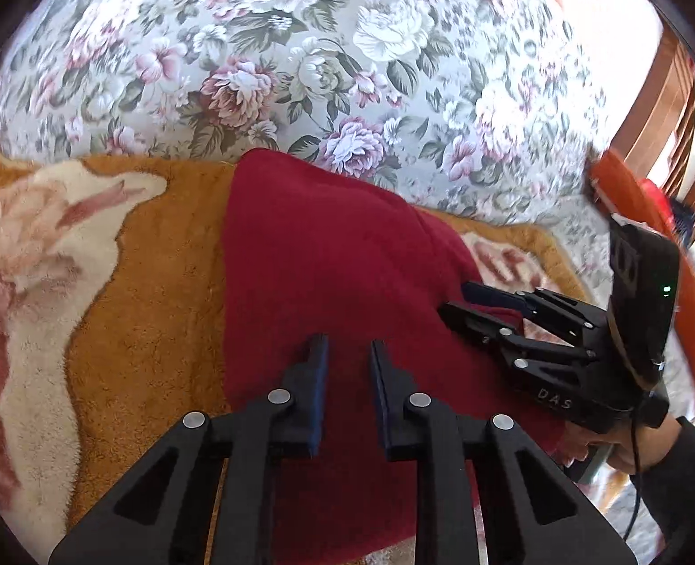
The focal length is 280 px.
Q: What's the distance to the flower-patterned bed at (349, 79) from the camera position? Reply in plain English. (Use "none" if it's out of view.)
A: Somewhere near 256 mm.
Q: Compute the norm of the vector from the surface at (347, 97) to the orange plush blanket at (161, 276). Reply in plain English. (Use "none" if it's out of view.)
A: I get 267 mm.
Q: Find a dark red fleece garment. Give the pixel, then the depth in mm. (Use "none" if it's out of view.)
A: (331, 258), 142 mm
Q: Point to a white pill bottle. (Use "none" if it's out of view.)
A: none
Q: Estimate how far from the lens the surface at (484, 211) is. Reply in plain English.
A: The surface at (484, 211) sits about 402 mm away.
